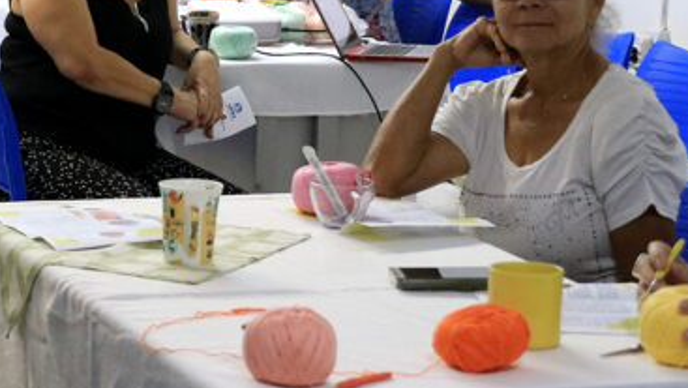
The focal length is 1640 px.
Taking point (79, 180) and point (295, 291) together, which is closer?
point (295, 291)

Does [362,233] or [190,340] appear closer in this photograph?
[190,340]

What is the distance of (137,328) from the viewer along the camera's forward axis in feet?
6.31

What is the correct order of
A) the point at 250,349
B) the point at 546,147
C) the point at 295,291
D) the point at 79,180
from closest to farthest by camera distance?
the point at 250,349 → the point at 295,291 → the point at 546,147 → the point at 79,180

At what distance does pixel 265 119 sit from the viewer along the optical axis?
4.36 meters

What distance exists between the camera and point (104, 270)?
7.06 ft

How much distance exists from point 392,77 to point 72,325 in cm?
218

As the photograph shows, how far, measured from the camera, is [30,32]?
3.70m

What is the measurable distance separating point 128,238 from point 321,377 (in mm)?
704

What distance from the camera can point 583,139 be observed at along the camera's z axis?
257 cm

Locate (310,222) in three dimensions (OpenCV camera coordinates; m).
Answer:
(-0.05, 0.04, 2.50)

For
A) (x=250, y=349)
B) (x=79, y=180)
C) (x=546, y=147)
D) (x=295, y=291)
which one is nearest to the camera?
(x=250, y=349)

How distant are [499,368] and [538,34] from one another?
3.21 ft

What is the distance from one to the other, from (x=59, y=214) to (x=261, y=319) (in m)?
0.86

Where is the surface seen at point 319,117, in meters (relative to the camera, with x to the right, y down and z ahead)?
(-0.06, -0.20, 4.32)

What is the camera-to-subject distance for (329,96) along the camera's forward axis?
162 inches

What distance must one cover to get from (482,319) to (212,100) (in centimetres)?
228

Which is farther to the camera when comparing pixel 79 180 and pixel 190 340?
pixel 79 180

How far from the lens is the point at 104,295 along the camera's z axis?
2.04 meters

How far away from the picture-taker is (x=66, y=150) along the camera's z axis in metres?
3.66

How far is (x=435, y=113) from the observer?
2.73 m

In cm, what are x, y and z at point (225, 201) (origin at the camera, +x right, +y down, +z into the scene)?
(-19, 1, 263)

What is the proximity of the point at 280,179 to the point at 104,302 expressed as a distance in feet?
7.71
